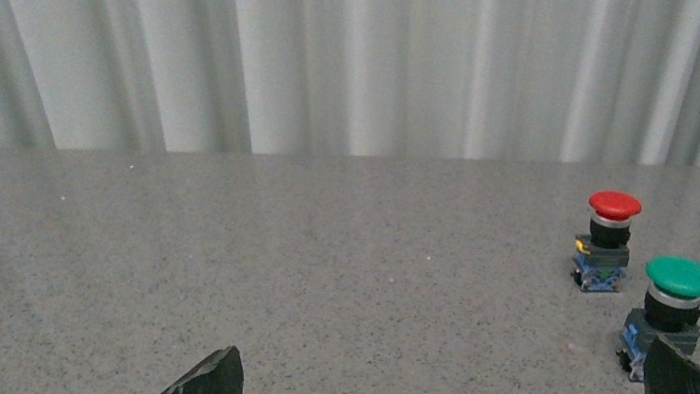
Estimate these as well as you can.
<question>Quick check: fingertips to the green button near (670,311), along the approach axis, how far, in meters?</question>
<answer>About 0.15 m, forward only.</answer>
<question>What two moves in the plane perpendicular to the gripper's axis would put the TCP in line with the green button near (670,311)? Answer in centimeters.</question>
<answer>Go 16 cm right and 10 cm down.</answer>
